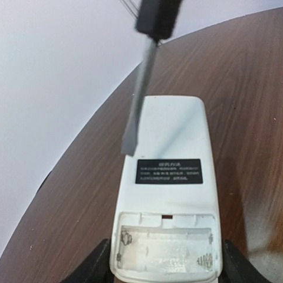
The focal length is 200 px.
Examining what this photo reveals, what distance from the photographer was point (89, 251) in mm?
215

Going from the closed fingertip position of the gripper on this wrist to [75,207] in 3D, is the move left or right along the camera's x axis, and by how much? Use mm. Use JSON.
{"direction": "left", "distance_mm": 122}

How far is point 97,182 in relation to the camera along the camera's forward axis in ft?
1.020

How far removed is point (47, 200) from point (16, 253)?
15.6 cm

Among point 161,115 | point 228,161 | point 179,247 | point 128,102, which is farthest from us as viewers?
point 128,102

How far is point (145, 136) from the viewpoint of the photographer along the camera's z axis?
0.127 meters

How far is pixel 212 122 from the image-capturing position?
23.0 centimetres

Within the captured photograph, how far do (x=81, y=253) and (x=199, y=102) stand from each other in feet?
0.744

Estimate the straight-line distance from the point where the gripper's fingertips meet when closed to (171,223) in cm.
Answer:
1.6

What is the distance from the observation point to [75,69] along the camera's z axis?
1.882ft

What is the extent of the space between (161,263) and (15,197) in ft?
1.784

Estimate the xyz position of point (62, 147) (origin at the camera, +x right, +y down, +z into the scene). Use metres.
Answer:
(-0.234, 0.017, 0.555)

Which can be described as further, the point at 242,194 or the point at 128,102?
the point at 128,102

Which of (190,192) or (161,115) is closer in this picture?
(190,192)

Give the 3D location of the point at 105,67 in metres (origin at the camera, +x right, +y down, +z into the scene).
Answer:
(-0.126, -0.248, 0.633)

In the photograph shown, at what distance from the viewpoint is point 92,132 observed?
0.483 m

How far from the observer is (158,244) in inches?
3.44

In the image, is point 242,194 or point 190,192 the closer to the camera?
point 190,192

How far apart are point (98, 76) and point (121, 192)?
58.5 cm

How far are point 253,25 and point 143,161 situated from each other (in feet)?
1.451

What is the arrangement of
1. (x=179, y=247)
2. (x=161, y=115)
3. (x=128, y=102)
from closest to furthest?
(x=179, y=247) < (x=161, y=115) < (x=128, y=102)

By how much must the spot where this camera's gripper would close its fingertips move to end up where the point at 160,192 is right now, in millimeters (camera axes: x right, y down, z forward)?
(-2, -29, 10)

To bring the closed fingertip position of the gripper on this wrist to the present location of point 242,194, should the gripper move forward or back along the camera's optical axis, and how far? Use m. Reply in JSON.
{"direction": "forward", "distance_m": 0.056}

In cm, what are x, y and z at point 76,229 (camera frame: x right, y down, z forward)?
(-9.7, 12.7, 26.1)

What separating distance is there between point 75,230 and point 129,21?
0.728m

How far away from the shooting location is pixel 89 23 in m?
0.587

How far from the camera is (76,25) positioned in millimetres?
563
